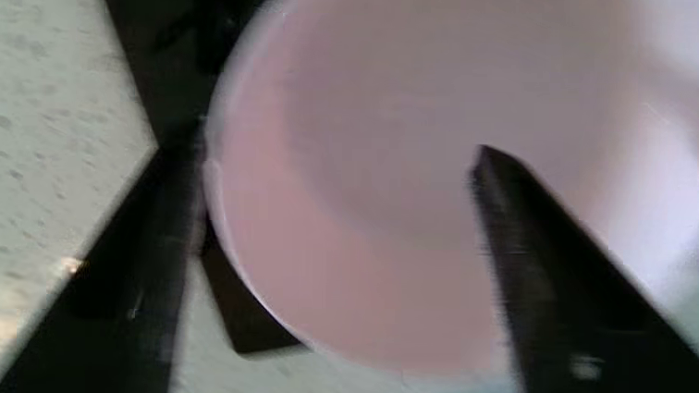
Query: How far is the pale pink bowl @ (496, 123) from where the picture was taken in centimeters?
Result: ~19.3 centimeters
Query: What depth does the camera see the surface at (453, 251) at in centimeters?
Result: ~21.1 centimeters
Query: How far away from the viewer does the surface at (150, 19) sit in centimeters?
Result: ~17.6 centimeters
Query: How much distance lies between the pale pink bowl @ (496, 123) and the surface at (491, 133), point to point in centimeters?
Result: ~0.4 centimeters
